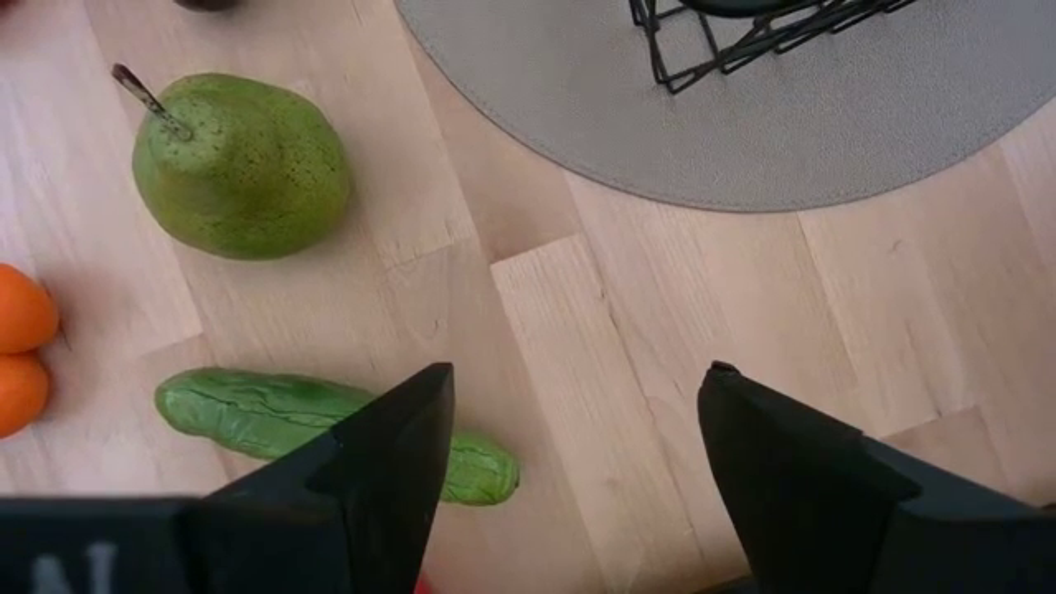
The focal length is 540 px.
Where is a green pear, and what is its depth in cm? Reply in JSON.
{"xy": [240, 165], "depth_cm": 17.8}
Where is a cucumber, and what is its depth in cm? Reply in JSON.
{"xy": [261, 413], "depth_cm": 21.4}
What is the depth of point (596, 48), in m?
0.25
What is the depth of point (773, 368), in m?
0.25
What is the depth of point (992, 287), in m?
0.25
